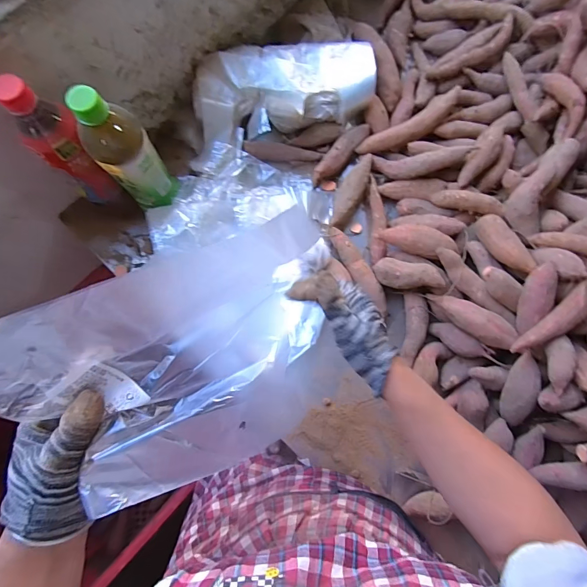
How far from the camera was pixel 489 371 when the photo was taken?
0.462 meters

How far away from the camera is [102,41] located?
0.493 m

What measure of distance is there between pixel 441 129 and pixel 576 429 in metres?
0.491

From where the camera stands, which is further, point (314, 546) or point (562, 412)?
point (562, 412)

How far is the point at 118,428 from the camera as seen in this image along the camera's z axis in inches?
11.21

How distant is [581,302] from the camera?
0.412m

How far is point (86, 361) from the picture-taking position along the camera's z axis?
0.275m

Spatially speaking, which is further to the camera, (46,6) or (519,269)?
(519,269)

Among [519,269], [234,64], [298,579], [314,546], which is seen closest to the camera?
[298,579]

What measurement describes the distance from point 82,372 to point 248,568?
0.180m

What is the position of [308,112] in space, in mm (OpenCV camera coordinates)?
(28, -272, 592)

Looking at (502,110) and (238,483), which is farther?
(502,110)

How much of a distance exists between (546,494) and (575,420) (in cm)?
18.0

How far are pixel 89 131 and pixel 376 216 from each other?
0.382 meters

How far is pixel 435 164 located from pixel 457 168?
0.047 meters

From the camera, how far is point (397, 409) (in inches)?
13.70

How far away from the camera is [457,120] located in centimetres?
61.6

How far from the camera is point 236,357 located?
1.055 ft

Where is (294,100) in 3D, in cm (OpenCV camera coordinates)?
(0.6, -27.9, 57.5)

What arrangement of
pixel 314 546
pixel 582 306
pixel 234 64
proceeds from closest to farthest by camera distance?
pixel 314 546 → pixel 582 306 → pixel 234 64

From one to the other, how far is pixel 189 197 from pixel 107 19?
0.206m

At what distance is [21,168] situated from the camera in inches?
20.91

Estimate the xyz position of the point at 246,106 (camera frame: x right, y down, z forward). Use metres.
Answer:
(-0.066, -0.282, 0.605)
